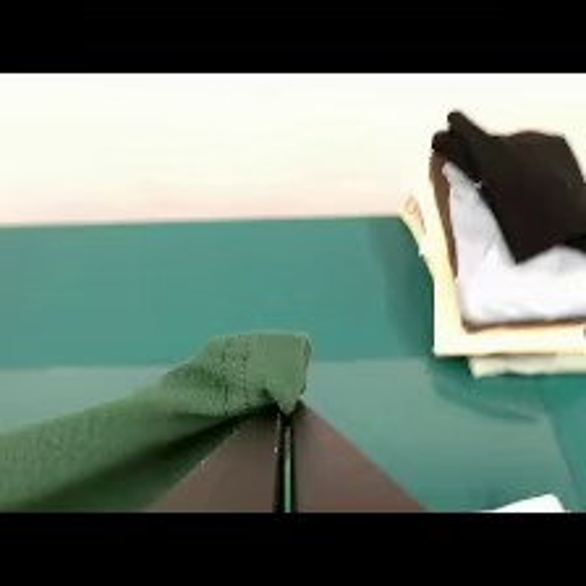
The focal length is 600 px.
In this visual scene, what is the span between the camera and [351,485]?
11.5 cm
